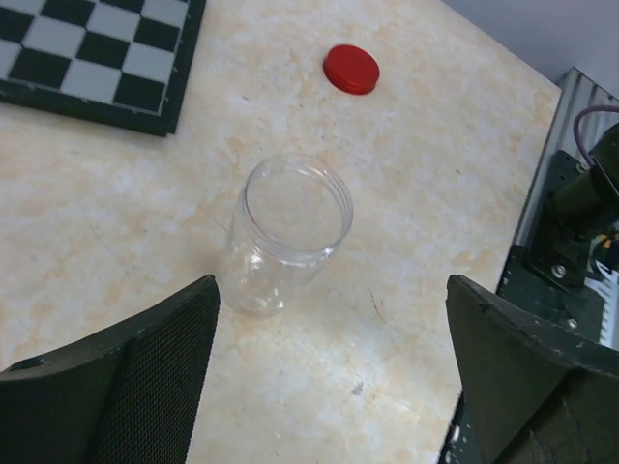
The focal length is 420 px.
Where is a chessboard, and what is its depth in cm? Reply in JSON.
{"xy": [79, 58], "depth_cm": 33.2}
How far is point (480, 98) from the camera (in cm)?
53.6
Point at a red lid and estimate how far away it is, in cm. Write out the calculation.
Location: (350, 65)
Endpoints: (327, 57), (376, 82)
Size in pixels = √((376 - 327)² + (82 - 57)²) = 55 px
Real size ≈ 6.0 cm
Depth = focal length · real size / size in pixels = 420 · 6.0 / 55 = 45.8 cm
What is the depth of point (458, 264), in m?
0.400
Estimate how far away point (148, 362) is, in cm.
9.1
